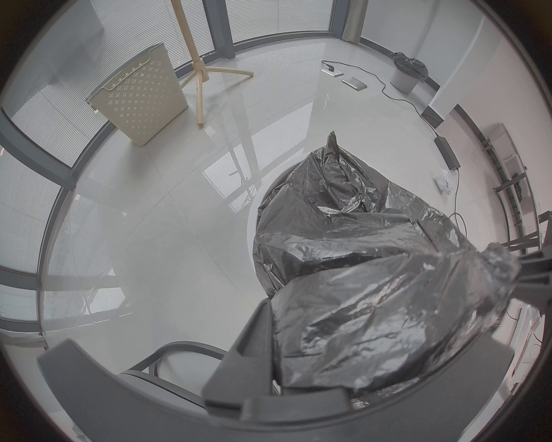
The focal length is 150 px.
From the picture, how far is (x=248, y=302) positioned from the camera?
37.3 centimetres

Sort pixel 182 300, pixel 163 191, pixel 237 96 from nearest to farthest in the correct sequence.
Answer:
pixel 182 300, pixel 163 191, pixel 237 96

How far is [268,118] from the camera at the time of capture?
52.7 centimetres

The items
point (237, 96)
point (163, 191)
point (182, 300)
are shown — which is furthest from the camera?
point (237, 96)

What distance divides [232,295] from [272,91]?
855 millimetres

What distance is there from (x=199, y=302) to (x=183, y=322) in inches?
3.72

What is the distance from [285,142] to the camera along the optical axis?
19.43 inches

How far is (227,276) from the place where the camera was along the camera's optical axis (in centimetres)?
39.1

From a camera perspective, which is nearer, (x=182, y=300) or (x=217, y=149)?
(x=182, y=300)

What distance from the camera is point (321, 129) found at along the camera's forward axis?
510 millimetres

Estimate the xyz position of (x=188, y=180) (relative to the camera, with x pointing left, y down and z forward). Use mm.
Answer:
(298, -140, 465)

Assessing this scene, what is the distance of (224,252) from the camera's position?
0.406 metres

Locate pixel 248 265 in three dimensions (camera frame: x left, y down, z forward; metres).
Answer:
(0.071, 0.123, 0.398)

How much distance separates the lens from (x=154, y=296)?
0.372 meters

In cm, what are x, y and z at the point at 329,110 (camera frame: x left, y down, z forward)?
(-23.8, -48.6, 54.0)

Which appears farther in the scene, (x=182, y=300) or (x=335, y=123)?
(x=335, y=123)

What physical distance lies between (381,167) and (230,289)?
2.165 feet

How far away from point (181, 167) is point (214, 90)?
0.511 metres

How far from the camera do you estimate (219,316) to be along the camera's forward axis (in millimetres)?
363

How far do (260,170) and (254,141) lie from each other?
127 mm

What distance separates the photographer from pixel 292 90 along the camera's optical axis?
1.896 ft

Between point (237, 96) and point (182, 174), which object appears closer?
point (182, 174)

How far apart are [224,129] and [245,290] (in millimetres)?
583
